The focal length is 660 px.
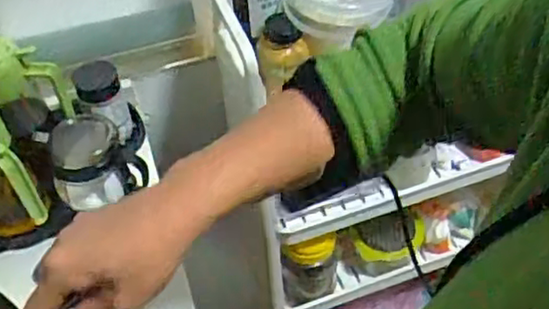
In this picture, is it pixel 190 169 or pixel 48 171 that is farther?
pixel 48 171

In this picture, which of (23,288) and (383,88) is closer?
(383,88)

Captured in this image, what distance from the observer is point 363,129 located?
451mm

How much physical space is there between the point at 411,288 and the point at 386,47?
3.048ft

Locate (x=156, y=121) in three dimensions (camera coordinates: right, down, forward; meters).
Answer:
(-0.166, -0.046, 0.943)

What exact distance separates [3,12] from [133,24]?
0.17 m

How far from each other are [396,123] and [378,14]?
29.5 centimetres

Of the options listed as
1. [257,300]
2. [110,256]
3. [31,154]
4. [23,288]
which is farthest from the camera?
[257,300]

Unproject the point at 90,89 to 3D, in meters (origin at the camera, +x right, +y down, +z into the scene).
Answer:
(-0.219, -0.078, 0.803)

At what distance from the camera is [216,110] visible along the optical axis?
0.99 m

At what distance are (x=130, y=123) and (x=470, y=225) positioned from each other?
60.8 cm

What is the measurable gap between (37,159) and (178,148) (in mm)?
310

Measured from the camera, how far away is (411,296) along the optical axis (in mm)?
1292

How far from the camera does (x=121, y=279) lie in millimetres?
415

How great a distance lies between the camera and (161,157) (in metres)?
0.98

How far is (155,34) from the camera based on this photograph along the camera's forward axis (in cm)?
86.8

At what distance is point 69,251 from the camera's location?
41.6 cm

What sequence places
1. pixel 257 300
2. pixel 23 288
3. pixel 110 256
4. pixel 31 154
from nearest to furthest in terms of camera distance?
1. pixel 110 256
2. pixel 31 154
3. pixel 23 288
4. pixel 257 300

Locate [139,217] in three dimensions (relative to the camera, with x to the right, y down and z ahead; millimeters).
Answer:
(-87, 41, 429)

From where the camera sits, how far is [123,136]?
850mm

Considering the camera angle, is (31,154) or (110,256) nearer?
(110,256)

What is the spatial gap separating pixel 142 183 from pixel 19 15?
0.942ft

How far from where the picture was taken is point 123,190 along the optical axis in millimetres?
763
